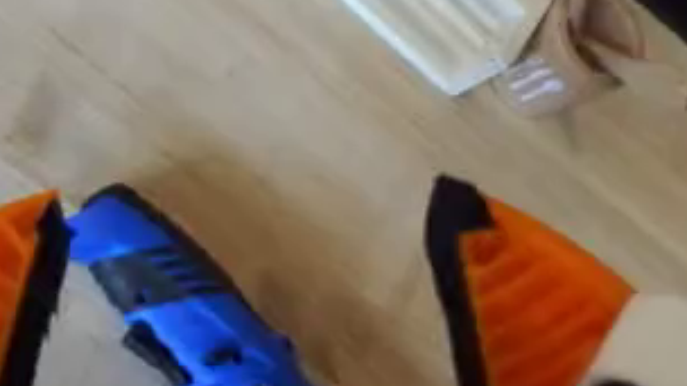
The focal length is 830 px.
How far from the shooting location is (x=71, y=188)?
378 millimetres

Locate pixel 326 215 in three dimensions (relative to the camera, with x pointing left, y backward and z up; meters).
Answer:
(0.010, -0.438, -0.012)

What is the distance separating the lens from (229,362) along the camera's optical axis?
12.54 inches

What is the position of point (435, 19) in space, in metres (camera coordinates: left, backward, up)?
(-0.050, -0.480, 0.098)

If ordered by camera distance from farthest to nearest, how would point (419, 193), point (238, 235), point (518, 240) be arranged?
point (419, 193)
point (238, 235)
point (518, 240)

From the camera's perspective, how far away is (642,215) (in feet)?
1.765

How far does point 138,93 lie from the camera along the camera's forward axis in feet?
1.333

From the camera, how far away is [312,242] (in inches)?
16.91

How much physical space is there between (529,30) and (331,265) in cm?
16.7

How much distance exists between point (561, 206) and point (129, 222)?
0.285 meters

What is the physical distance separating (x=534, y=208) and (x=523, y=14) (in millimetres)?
112

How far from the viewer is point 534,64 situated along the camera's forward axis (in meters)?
0.478

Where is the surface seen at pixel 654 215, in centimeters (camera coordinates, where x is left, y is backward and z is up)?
(-18.9, -54.3, -1.4)

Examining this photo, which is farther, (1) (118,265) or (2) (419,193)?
(2) (419,193)

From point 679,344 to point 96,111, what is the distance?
0.316 m

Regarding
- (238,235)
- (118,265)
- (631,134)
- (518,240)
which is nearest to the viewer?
(518,240)

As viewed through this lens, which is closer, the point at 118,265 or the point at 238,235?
the point at 118,265

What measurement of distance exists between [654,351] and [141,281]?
0.217 metres

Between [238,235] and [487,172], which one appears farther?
[487,172]

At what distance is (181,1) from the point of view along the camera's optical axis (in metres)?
0.431

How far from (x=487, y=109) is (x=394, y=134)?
6.7cm

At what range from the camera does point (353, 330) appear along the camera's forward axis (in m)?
0.428

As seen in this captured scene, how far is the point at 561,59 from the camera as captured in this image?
467mm
